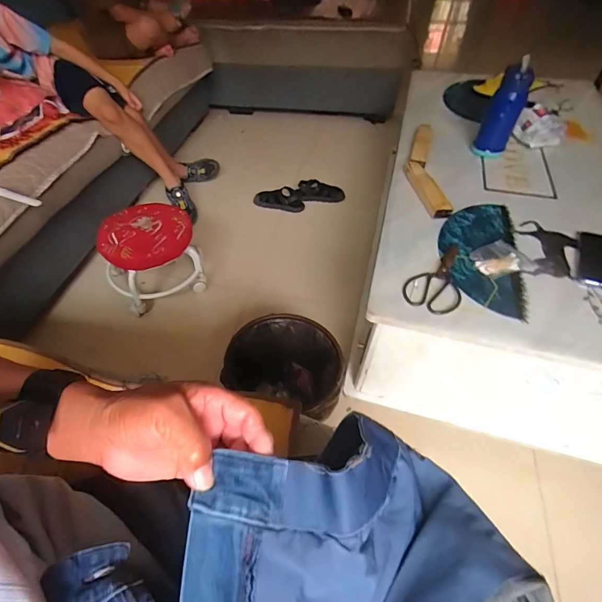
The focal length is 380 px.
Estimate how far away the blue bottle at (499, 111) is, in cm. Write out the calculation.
Edges: (529, 54), (480, 156)
Real span parallel to the image plane ≈ 29.6 cm
Span in pixels = √((529 - 480)² + (156 - 54)²) = 113 px
Distance = focal length · real span / span in pixels = 380 · 29.6 / 113 = 99.5 cm
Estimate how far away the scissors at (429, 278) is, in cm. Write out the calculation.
Edges: (450, 244), (450, 313)
Real span parallel to the image plane ≈ 13.4 cm
Span in pixels = 313 - 244 = 69 px
Distance = focal length · real span / span in pixels = 380 · 13.4 / 69 = 73.8 cm
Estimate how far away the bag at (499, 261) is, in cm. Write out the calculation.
Edges: (476, 269), (535, 262)
Real span parallel to the image plane ≈ 11.9 cm
Span in pixels = √((535 - 476)² + (269 - 262)²) = 59 px
Distance = focal length · real span / span in pixels = 380 · 11.9 / 59 = 76.6 cm
